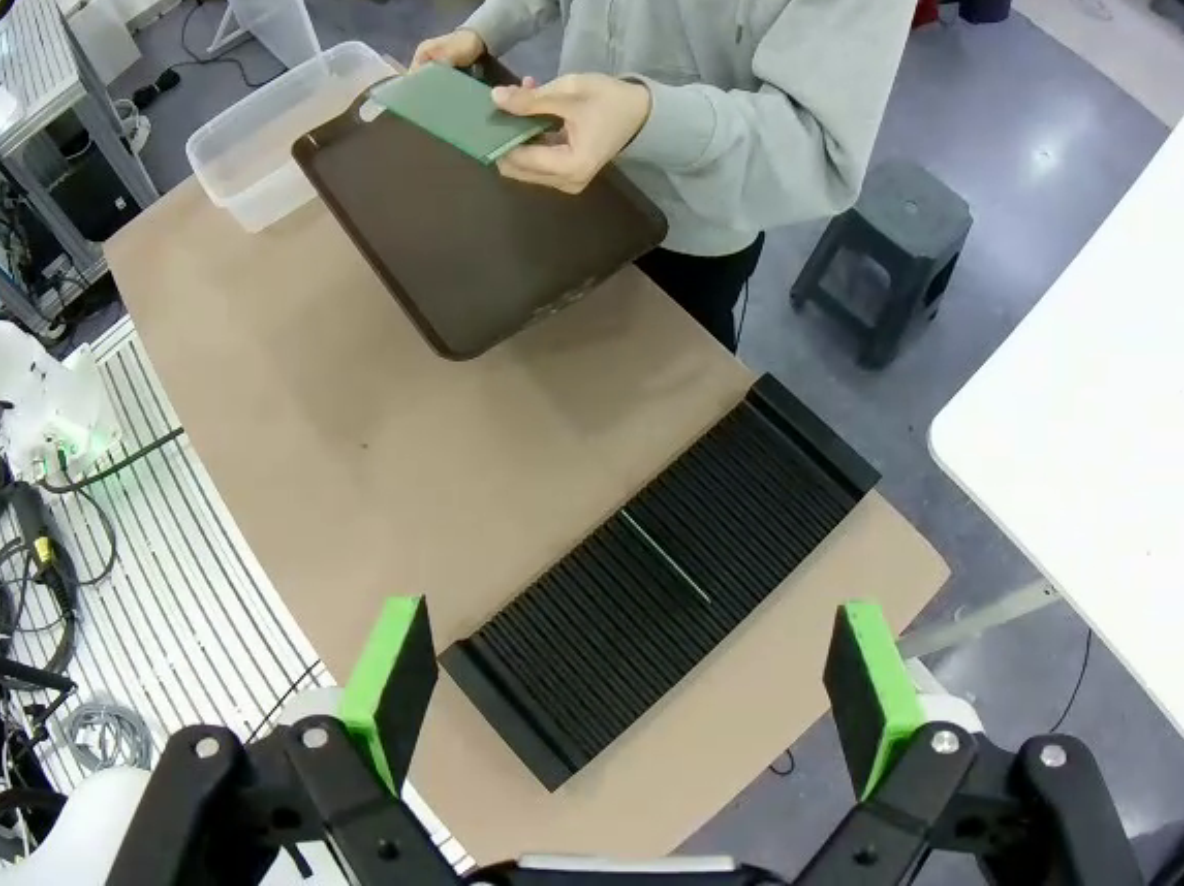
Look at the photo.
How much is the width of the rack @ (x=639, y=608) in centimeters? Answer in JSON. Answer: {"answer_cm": 17.6}
